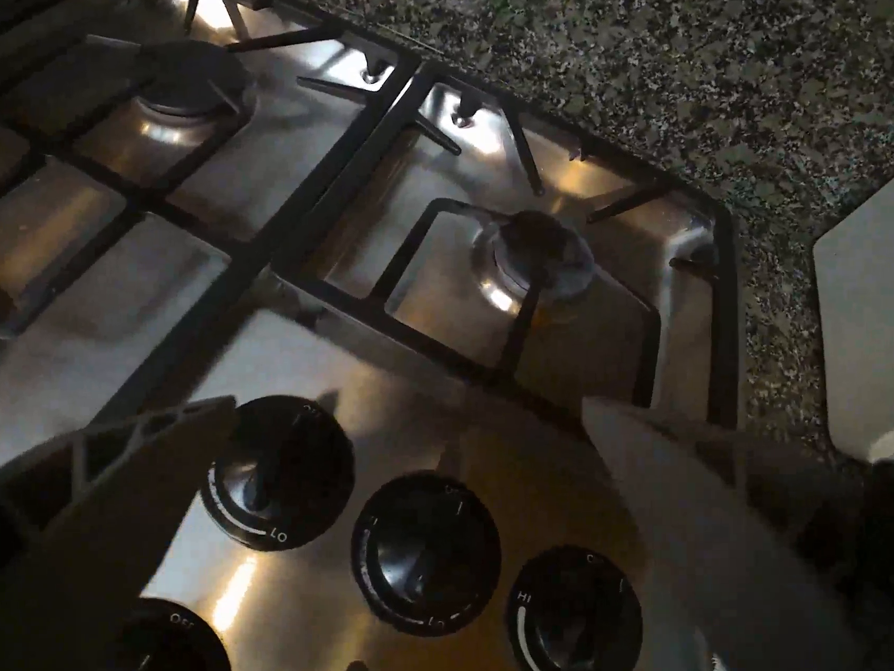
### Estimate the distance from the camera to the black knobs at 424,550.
20.5 centimeters

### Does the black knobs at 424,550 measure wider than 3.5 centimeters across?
Yes

